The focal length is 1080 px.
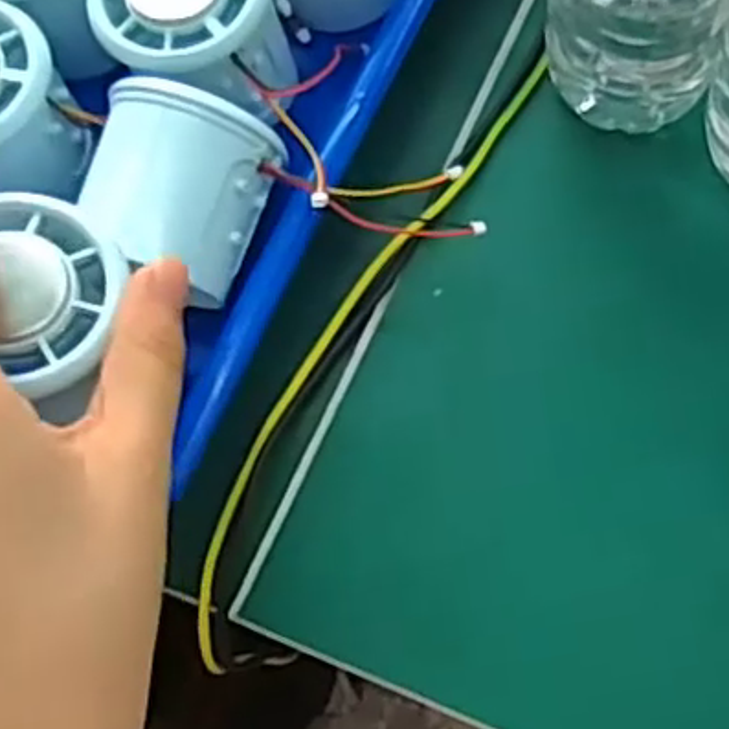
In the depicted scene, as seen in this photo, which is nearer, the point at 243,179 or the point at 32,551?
the point at 32,551

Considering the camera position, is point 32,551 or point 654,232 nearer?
point 32,551

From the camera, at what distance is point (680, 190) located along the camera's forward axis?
1.213 ft

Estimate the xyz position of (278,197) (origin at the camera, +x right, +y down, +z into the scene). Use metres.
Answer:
(-0.026, -0.055, 0.357)

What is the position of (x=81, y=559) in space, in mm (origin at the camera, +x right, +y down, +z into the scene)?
(-58, 41, 239)

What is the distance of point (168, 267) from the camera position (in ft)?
0.95

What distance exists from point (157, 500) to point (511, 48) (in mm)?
222

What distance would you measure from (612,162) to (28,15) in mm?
197

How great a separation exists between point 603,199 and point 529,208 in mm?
27

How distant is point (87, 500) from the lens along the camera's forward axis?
0.800ft

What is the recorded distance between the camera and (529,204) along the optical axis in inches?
14.80

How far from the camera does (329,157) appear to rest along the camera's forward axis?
1.158 ft

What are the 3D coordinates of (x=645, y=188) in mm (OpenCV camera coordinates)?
(100, -63, 373)

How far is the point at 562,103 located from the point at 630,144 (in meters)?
0.03

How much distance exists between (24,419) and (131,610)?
0.05m

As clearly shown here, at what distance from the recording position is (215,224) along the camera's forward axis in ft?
1.12

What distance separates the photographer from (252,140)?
34.4cm

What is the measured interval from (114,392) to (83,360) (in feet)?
0.05

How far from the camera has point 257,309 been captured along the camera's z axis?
1.147 ft

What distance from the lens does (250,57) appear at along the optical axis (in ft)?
1.17
